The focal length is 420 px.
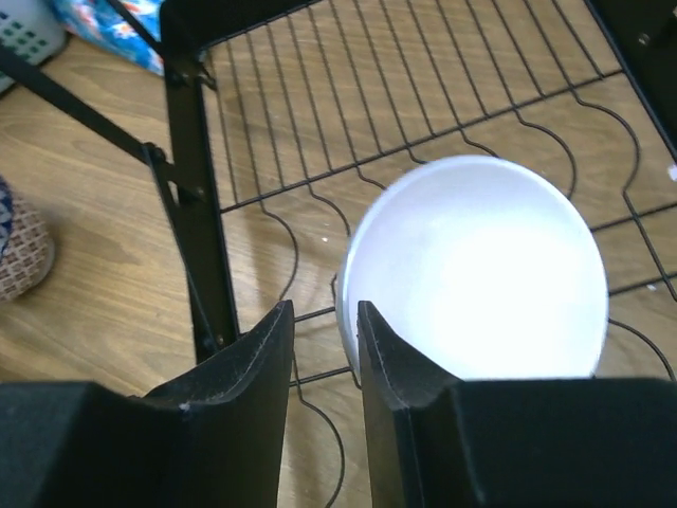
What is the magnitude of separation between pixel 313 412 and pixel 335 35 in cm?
29.0

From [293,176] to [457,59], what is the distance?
5.88 inches

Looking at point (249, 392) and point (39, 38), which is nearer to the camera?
point (249, 392)

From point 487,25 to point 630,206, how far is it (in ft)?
0.547

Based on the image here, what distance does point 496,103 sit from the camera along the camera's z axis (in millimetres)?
290

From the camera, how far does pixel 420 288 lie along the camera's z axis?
175mm

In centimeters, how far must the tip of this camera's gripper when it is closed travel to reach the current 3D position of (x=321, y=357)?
13.5

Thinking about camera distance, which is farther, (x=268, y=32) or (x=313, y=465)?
(x=268, y=32)

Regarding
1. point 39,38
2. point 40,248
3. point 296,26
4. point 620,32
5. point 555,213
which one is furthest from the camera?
point 39,38

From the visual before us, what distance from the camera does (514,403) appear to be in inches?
1.31

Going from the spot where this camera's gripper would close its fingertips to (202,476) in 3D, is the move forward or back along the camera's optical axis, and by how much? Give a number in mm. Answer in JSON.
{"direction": "back", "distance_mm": 91}

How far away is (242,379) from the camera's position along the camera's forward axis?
0.271ft

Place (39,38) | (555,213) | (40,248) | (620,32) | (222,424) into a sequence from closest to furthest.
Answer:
(222,424) < (555,213) < (620,32) < (40,248) < (39,38)

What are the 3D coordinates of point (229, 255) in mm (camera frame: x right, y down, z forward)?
(-84, -1, 311)

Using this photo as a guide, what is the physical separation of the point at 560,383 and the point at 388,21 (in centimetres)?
35.5

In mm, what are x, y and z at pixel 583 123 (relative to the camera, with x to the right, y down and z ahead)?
(160, -88, 272)

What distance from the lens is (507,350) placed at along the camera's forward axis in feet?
0.565

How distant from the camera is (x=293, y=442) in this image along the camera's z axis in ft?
0.871

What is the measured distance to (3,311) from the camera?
1.153 feet

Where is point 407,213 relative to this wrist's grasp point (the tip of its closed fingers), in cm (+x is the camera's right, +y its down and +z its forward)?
(3.3, -3.7, 2.3)

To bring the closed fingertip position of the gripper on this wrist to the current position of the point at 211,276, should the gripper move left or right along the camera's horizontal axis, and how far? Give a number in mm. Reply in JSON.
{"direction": "left", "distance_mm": 72}

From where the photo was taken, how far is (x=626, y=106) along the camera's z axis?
10.54 inches

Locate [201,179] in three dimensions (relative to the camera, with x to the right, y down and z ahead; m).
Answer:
(-0.093, -0.051, 0.277)

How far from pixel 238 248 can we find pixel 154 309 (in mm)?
80

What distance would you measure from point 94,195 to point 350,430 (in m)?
0.292

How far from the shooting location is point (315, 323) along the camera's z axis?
0.282 metres
